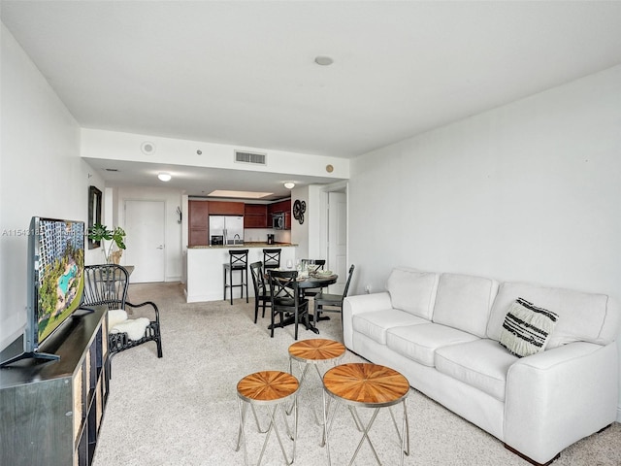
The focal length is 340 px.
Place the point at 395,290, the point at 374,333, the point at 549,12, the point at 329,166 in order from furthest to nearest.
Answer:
the point at 329,166
the point at 395,290
the point at 374,333
the point at 549,12

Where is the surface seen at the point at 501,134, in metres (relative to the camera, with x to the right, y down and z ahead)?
(1.78, -0.92, 3.20)

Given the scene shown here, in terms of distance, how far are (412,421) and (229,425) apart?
4.21 ft

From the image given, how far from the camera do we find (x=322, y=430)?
2.30 meters

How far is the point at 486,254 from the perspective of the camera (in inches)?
131

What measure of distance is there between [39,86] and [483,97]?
139 inches

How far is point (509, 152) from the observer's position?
123 inches

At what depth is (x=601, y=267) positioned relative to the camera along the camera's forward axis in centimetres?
248

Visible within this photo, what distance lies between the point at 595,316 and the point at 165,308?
220 inches

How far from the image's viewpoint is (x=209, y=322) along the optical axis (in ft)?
16.0

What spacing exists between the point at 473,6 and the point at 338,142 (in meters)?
2.85

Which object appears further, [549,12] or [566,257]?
[566,257]

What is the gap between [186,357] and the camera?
3574 mm

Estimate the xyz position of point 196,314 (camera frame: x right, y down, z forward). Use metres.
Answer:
(-1.78, 1.27, 5.35)

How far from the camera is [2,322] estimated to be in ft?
6.24

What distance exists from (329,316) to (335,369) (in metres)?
3.09

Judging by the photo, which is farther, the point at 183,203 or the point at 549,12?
the point at 183,203

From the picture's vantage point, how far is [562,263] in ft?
8.91

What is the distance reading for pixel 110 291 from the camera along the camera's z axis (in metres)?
3.78

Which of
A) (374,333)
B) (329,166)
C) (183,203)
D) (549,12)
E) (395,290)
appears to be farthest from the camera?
(183,203)

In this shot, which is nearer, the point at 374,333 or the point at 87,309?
the point at 87,309

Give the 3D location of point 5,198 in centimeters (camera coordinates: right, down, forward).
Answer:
(-171, -19, 191)

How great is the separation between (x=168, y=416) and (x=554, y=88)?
3.93 metres
